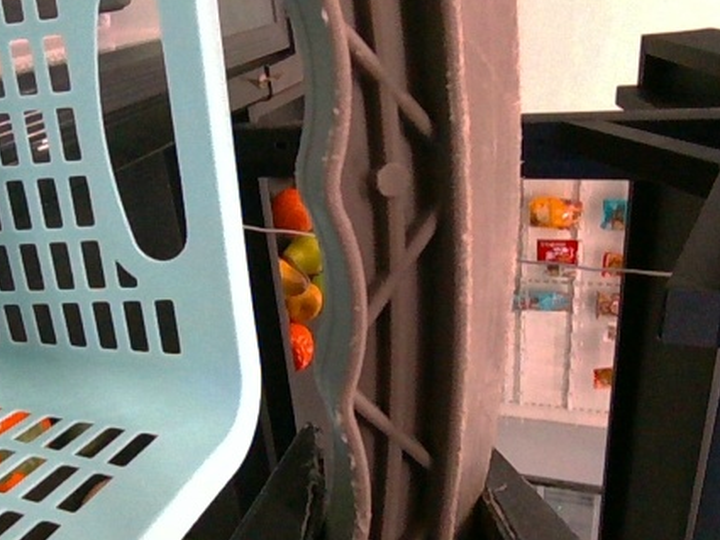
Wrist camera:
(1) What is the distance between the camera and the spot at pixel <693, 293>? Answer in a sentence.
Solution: Measured from the camera, the spot at pixel <693, 293> is 12.6 inches away.
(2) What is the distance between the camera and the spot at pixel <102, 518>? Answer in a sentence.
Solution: Measured from the camera, the spot at pixel <102, 518> is 8.6 inches away.
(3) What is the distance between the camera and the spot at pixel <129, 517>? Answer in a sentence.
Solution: Measured from the camera, the spot at pixel <129, 517> is 8.7 inches away.
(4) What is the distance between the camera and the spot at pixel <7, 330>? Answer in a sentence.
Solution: Measured from the camera, the spot at pixel <7, 330> is 12.0 inches away.
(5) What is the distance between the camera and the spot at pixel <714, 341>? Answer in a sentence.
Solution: Measured from the camera, the spot at pixel <714, 341> is 12.7 inches away.
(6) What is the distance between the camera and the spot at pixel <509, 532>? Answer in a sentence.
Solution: Measured from the camera, the spot at pixel <509, 532> is 2.9 inches away.
